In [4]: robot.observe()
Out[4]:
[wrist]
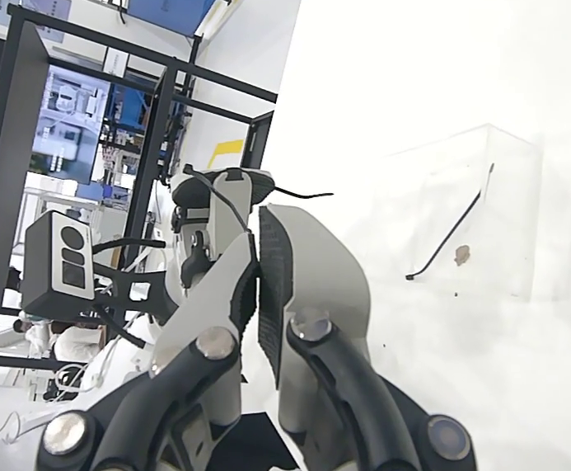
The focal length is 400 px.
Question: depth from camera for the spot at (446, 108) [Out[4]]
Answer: 301 millimetres.

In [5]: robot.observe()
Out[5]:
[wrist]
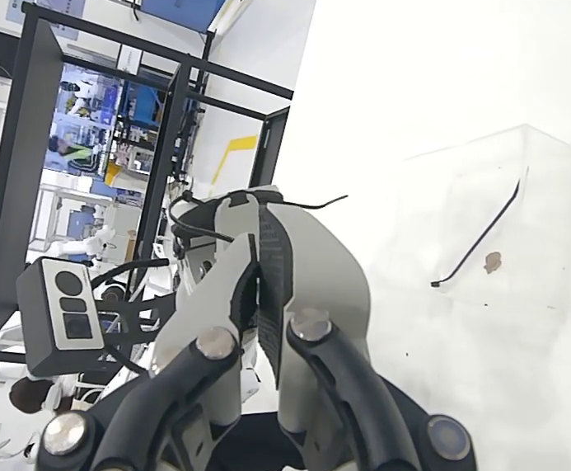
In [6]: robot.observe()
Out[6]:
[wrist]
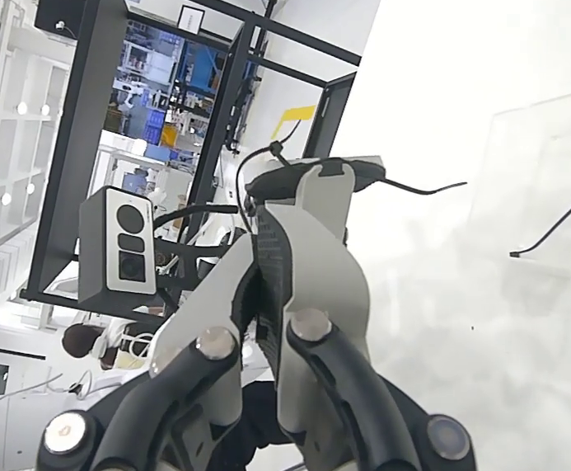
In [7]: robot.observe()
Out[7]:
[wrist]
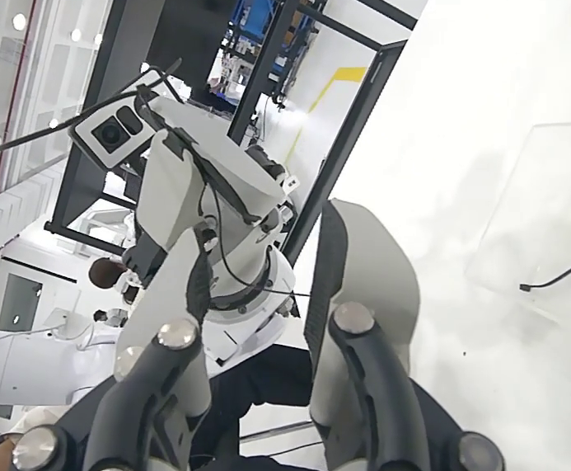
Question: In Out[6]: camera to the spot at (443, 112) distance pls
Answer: That's 369 millimetres.

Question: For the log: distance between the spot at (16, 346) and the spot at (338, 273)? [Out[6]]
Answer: Looks like 4582 millimetres.

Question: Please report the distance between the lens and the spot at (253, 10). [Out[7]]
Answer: 2286 millimetres.

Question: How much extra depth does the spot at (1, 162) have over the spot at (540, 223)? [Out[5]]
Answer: About 467 millimetres further away.

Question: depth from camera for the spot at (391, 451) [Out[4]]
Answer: The spot at (391, 451) sits about 65 millimetres away.

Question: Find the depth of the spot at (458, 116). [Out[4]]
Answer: 290 millimetres, roughly.

